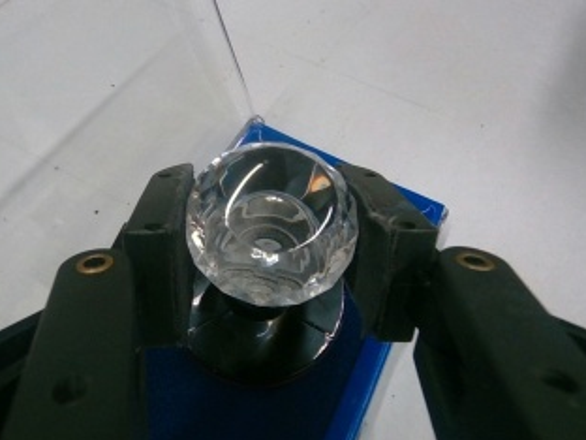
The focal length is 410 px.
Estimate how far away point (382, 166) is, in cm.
18.2
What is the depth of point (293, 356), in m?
0.110
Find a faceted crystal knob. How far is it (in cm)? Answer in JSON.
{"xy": [260, 266], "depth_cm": 8.8}
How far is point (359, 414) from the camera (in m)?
0.118
